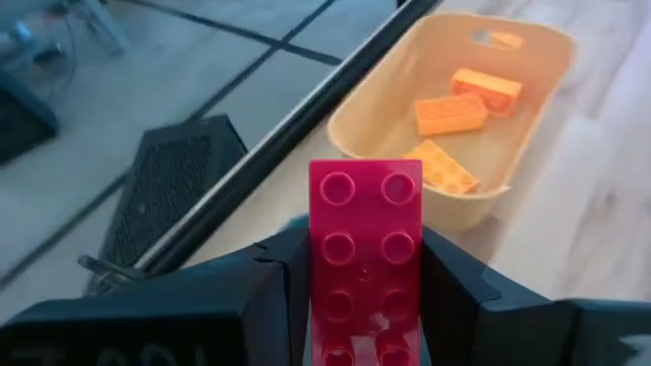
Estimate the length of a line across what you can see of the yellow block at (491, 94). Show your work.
Real size ≈ 6.4 cm
Edges: (452, 83), (515, 101)
Size in pixels = √((515 − 452)² + (101 − 83)²) = 66 px
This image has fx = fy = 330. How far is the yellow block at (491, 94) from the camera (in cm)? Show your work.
Depth = focal length × real size / size in pixels = 330 × 6.4 / 66 = 32.0 cm
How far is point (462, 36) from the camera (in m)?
0.333
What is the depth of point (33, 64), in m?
2.623
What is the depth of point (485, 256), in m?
0.263
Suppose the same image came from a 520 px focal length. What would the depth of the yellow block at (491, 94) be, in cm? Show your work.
Depth = focal length × real size / size in pixels = 520 × 6.4 / 66 = 50.4 cm
